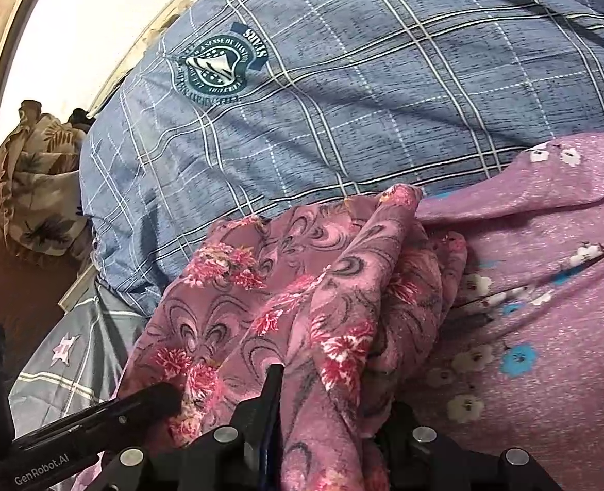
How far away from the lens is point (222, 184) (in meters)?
0.402

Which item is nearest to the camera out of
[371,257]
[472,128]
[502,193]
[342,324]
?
[342,324]

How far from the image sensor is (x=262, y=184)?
37.6cm

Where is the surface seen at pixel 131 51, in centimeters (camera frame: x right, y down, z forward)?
(-44.9, -52.7, 63.2)

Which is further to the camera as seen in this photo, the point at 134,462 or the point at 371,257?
the point at 371,257

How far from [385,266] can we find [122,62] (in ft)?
2.999

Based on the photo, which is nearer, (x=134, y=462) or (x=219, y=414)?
(x=134, y=462)

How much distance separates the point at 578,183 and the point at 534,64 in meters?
0.128

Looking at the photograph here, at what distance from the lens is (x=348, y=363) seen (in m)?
0.079

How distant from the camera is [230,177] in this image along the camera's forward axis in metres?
0.393

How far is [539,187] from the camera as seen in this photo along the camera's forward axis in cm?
18.1

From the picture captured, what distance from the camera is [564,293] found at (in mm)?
140

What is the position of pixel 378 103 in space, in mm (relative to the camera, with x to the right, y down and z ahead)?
(73, -144, 289)

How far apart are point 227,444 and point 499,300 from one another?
6.98 inches

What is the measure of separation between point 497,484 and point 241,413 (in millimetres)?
77

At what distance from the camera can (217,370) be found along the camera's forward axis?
0.519 ft

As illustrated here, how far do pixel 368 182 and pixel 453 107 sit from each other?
0.387ft

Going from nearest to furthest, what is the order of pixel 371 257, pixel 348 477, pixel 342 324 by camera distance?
1. pixel 348 477
2. pixel 342 324
3. pixel 371 257

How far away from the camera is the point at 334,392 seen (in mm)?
73

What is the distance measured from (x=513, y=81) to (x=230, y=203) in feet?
1.169

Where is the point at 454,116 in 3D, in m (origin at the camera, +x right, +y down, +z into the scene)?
(0.139, -0.126, 0.257)

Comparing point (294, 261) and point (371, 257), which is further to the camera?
point (294, 261)

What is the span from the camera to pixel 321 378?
0.257 feet
